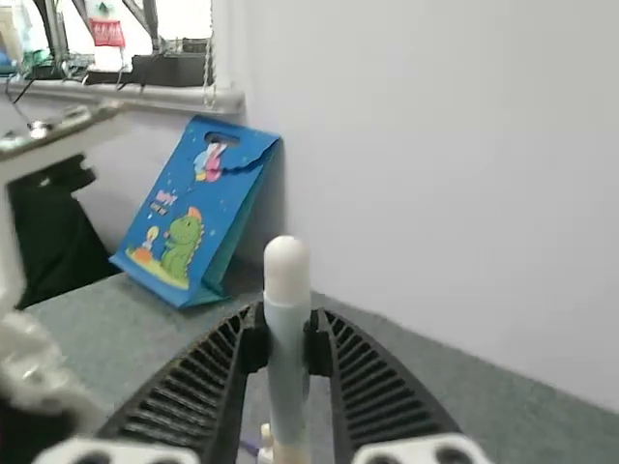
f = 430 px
Query: Please report the distance between the lens and the pen seen at (288, 291). Answer in cm.
Result: 11.5
Query: What's the distance between the pen seen at (288, 291) and the blue gift bag seen at (198, 226) in cm?
Result: 49.9
Query: what is distance of the point at (405, 81) to the camera
Answer in cm.
Result: 45.4
Query: From where this photo was taken, how far away is the point at (324, 272) in cm?
Result: 61.2
